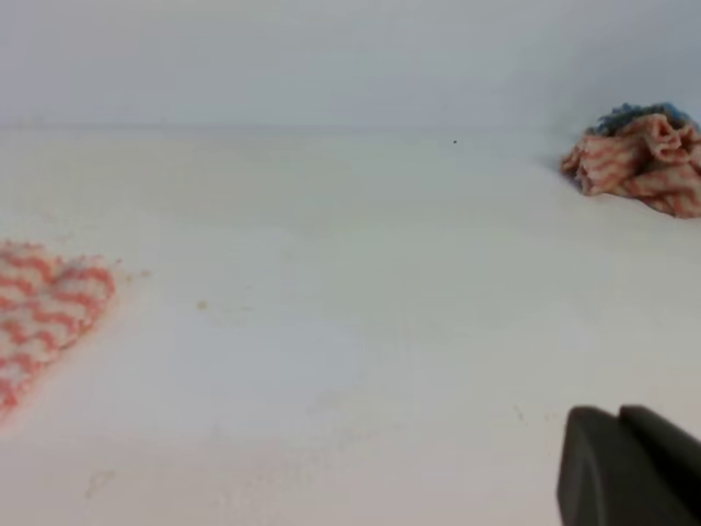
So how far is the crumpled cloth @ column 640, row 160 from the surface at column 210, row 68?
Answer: About 14.4 inches
